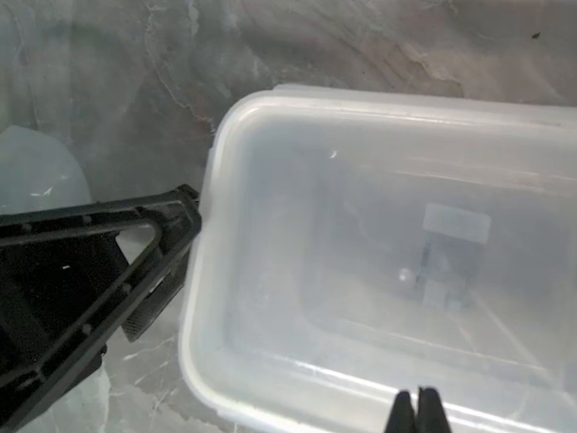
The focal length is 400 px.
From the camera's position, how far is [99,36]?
0.340m

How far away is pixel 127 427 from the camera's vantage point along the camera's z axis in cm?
29.7

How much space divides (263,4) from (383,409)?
0.238 meters

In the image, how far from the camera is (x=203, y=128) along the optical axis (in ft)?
0.939

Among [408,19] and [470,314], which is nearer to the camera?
[470,314]

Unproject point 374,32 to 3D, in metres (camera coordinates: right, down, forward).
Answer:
(0.051, -0.103, 0.229)

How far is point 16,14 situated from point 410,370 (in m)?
0.402

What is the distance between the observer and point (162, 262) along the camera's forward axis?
0.565 feet

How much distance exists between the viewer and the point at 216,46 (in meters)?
0.286

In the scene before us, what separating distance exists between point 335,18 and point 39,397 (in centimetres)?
21.4

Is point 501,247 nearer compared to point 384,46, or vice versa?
point 501,247

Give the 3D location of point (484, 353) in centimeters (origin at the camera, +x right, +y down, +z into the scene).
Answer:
(9.7, 6.4, 18.7)

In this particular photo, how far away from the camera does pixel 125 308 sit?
0.170m

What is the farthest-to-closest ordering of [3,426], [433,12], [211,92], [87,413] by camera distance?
[87,413], [211,92], [433,12], [3,426]

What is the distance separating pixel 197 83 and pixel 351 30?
0.112 metres

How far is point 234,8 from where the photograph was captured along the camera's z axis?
281 mm

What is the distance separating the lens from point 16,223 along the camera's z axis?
0.543 feet

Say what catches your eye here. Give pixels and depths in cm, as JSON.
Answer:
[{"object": "smaller rectangular lunch box", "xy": [440, 282], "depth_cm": 19.9}]
